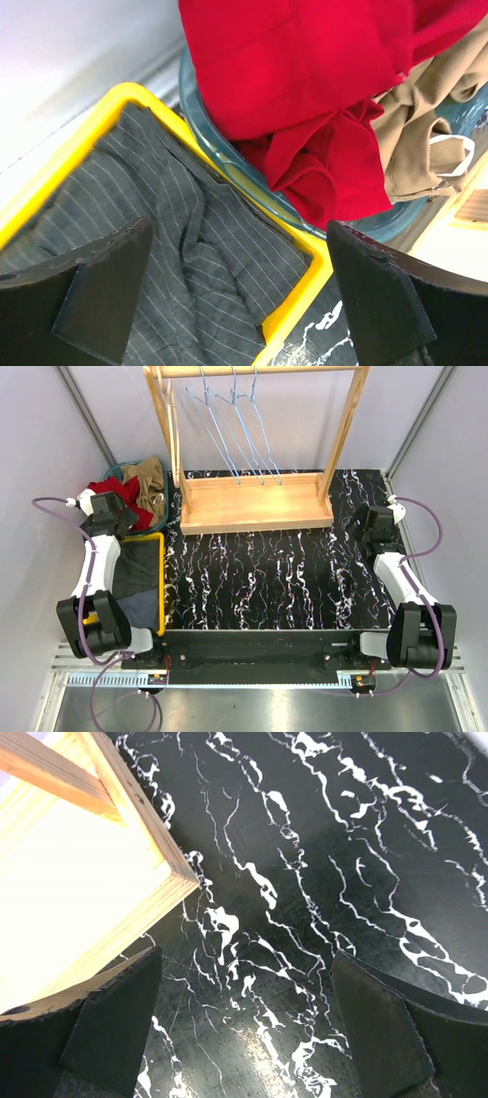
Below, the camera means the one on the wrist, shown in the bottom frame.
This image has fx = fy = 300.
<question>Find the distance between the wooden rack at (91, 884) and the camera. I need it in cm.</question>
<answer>Maybe 35.3 cm.</answer>
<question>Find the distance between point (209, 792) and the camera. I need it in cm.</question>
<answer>Maybe 31.4 cm.</answer>
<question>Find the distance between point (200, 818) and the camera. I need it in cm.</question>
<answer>Maybe 31.5 cm.</answer>
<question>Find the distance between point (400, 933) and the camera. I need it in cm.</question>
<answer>Maybe 24.4 cm.</answer>
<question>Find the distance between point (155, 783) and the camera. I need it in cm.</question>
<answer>Maybe 33.8 cm.</answer>
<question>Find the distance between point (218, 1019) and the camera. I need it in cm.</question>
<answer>Maybe 29.1 cm.</answer>
